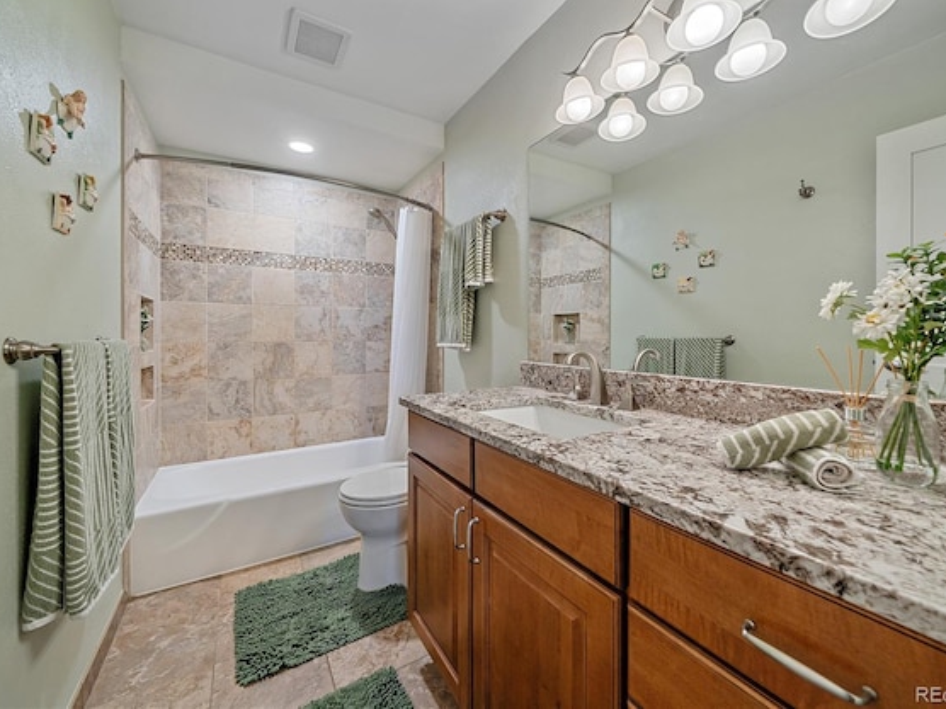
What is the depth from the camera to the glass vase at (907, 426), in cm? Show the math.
Edge pixels: (913, 382), (906, 485)
Real size across the line of sight ≈ 16.6 cm
Apparent size = sqrt((913 - 906)^2 + (485 - 382)^2) = 103 px
Focal length ≈ 380 px
Depth = focal length * real size / apparent size = 380 * 16.6 / 103 = 61.2 cm
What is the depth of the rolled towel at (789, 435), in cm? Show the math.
Edge pixels: (720, 455), (843, 419)
Real size across the line of sight ≈ 21.8 cm
Apparent size = sqrt((843 - 720)^2 + (455 - 419)^2) = 128 px
Depth = focal length * real size / apparent size = 380 * 21.8 / 128 = 64.7 cm
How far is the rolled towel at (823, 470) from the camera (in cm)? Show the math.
Edge pixels: (796, 452), (850, 487)
Real size across the line of sight ≈ 10.1 cm
Apparent size = sqrt((850 - 796)^2 + (487 - 452)^2) = 64 px
Depth = focal length * real size / apparent size = 380 * 10.1 / 64 = 60.0 cm
